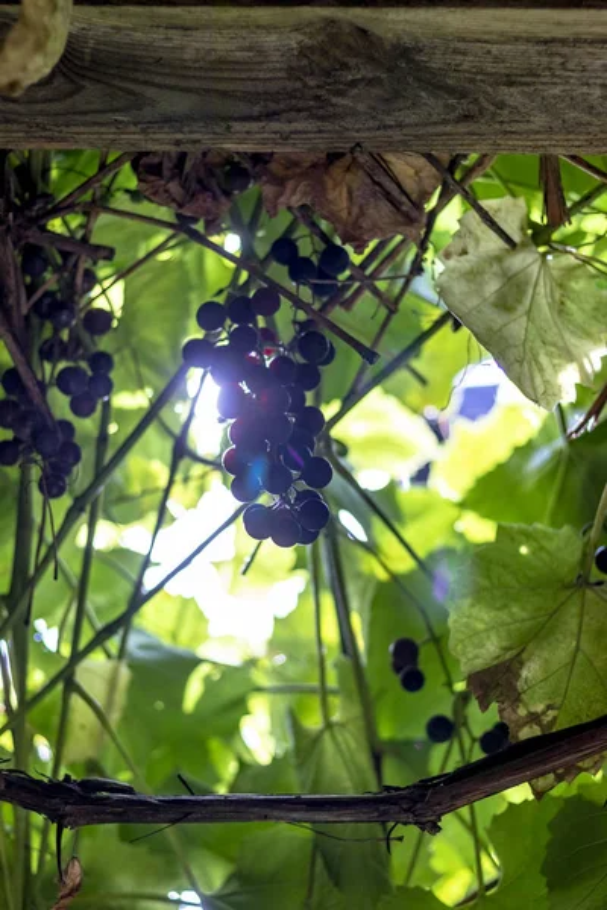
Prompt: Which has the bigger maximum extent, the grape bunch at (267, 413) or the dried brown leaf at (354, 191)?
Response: The grape bunch.

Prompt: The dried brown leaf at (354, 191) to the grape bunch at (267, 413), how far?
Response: About 4.6 in.

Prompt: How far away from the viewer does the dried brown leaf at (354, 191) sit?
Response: About 33.4 in.

